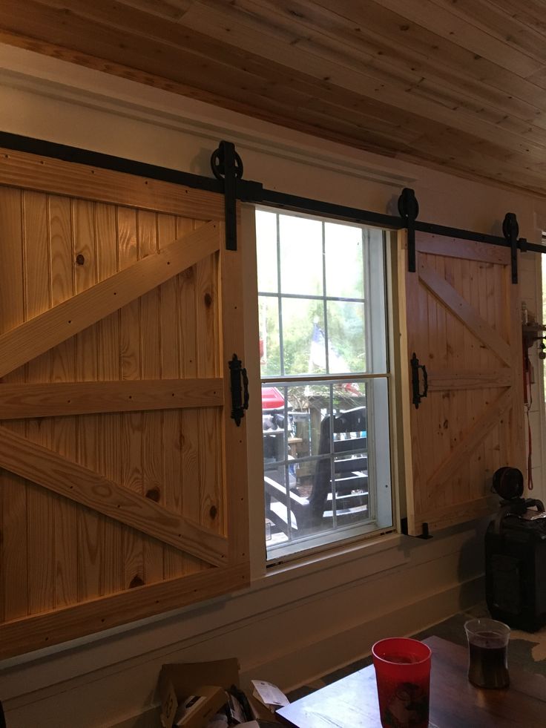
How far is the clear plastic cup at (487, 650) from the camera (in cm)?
135.1
